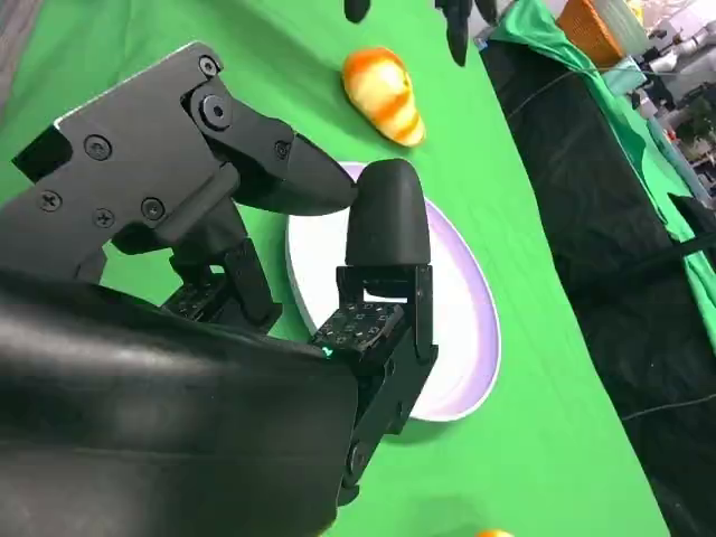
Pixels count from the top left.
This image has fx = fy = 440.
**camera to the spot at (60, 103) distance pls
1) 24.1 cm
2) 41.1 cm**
1)

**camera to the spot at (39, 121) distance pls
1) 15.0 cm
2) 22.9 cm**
2)

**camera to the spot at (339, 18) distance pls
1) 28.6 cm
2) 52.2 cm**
2)

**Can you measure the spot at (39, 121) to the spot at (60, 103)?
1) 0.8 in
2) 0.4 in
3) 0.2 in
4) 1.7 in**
1)

